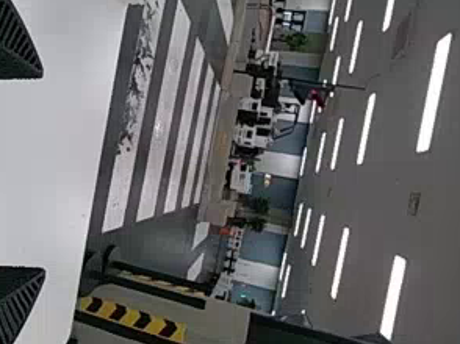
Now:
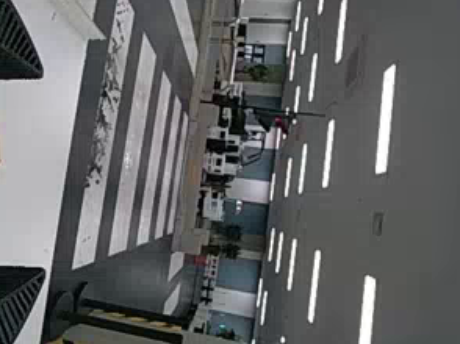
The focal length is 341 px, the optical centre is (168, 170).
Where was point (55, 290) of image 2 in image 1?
[88, 249]
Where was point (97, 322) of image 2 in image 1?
[125, 283]
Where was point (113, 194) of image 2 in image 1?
[143, 162]
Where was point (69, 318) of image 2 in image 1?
[99, 277]
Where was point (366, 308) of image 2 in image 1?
[393, 288]
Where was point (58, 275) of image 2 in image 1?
[89, 237]
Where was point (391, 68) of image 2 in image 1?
[447, 37]
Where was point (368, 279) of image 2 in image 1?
[398, 259]
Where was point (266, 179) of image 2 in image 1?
[297, 153]
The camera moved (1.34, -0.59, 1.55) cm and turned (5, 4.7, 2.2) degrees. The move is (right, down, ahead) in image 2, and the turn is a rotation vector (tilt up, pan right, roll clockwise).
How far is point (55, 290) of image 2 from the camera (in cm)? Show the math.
Match in image 1: (88, 249)
Lens distortion: small
With the camera's turn undone = (88, 249) rotated by (-5, -4.7, -2.2) degrees = (59, 287)
Disparity in x = 59 - 55 = 4 px, too small to triangulate
Depth by eye ~ 231.9 cm
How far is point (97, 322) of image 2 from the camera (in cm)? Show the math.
Match in image 1: (125, 283)
Lens distortion: small
With the camera's turn undone = (125, 283) rotated by (-5, -4.7, -2.2) degrees = (99, 321)
Disparity in x = 99 - 97 = 2 px, too small to triangulate
Depth by eye ~ 227.4 cm
